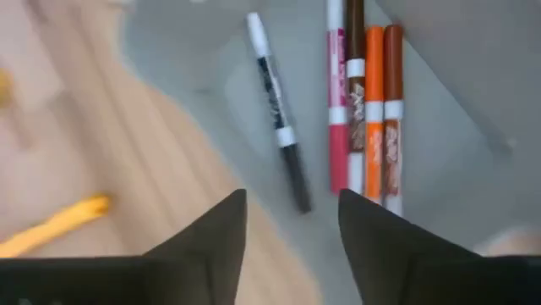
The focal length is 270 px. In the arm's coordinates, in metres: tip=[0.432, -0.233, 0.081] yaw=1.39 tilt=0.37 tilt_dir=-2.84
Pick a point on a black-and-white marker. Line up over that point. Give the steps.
Black-and-white marker: pixel (276, 119)
Going straight down, the gripper lands at: (303, 178)
Gap right in the picture ≈ -0.018 m
Gap up in the picture ≈ 0.038 m
Picture right, in the arm's axes = (cos(yaw), sin(yaw)) = (cos(1.39), sin(1.39)) = (0.180, 0.984)
Picture up, in the arm's axes = (-sin(yaw), cos(yaw)) = (-0.984, 0.180)
Move = gap right · picture right + gap up · picture up = -0.018 · (0.180, 0.984) + 0.038 · (-0.984, 0.180) = (-0.041, -0.011) m
Target = tip + move = (0.432, -0.233) + (-0.041, -0.011) = (0.391, -0.244) m
Length of the move = √((-0.041)² + (-0.011)²) = 0.042 m
Lined up already (within 0.02 m)? 0.042 ≥ 0.02, so no
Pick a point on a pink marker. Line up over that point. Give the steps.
Pink marker: pixel (339, 110)
Going straight down, the gripper lands at: (303, 178)
Gap right in the picture ≈ 0.022 m
Gap up in the picture ≈ 0.044 m
Picture right, in the arm's axes = (cos(yaw), sin(yaw)) = (cos(1.39), sin(1.39)) = (0.180, 0.984)
Picture up, in the arm's axes = (-sin(yaw), cos(yaw)) = (-0.984, 0.180)
Move = gap right · picture right + gap up · picture up = 0.022 · (0.180, 0.984) + 0.044 · (-0.984, 0.180) = (-0.039, 0.030) m
Target = tip + move = (0.432, -0.233) + (-0.039, 0.030) = (0.393, -0.203) m
Length of the move = √((-0.039)² + 0.030²) = 0.049 m
Lined up already (within 0.02 m)? 0.049 ≥ 0.02, so no
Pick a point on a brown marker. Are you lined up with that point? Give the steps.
Brown marker: pixel (355, 101)
Going straight down, the gripper lands at: (303, 178)
Gap right in the picture ≈ 0.032 m
Gap up in the picture ≈ 0.049 m
Picture right, in the arm's axes = (cos(yaw), sin(yaw)) = (cos(1.39), sin(1.39)) = (0.180, 0.984)
Picture up, in the arm's axes = (-sin(yaw), cos(yaw)) = (-0.984, 0.180)
Move = gap right · picture right + gap up · picture up = 0.032 · (0.180, 0.984) + 0.049 · (-0.984, 0.180) = (-0.042, 0.040) m
Target = tip + move = (0.432, -0.233) + (-0.042, 0.040) = (0.390, -0.193) m
Length of the move = √((-0.042)² + 0.040²) = 0.058 m
Lined up (within 0.02 m)? 0.058 ≥ 0.02, so no
